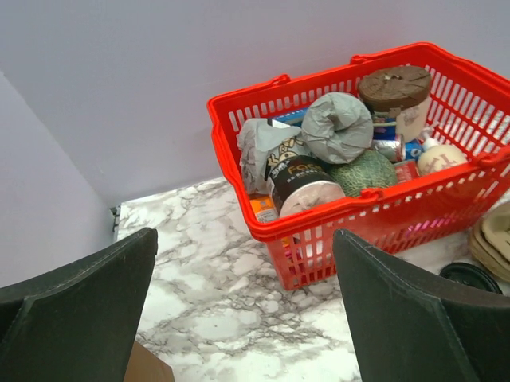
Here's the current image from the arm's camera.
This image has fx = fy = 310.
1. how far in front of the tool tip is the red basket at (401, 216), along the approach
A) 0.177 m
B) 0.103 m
A
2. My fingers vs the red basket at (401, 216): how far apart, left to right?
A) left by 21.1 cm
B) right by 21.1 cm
B
